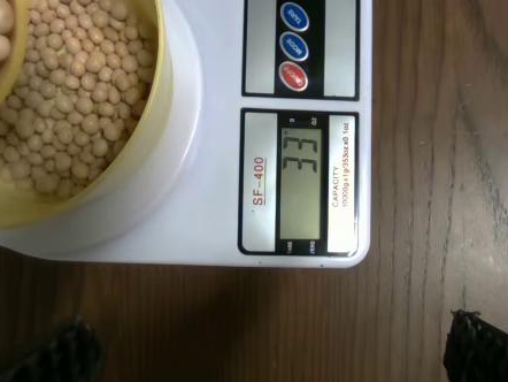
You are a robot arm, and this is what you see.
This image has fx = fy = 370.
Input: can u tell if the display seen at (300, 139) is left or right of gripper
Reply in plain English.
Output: The display lies to the gripper's right.
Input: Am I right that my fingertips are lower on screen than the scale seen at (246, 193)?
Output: Yes.
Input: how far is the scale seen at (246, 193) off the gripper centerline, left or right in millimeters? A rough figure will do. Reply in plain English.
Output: The off-center distance of the scale from the gripper centerline is 12 millimeters left.
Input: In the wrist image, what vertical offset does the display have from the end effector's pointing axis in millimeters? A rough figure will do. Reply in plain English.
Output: On the wrist cam picture, the display is away from where the fingers aim, vertically, by 23 millimeters up.
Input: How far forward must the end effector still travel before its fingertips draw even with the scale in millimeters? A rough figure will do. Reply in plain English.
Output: The forward distance from the fingertips along the gripper's pointing direction to the scale is 88 millimeters.
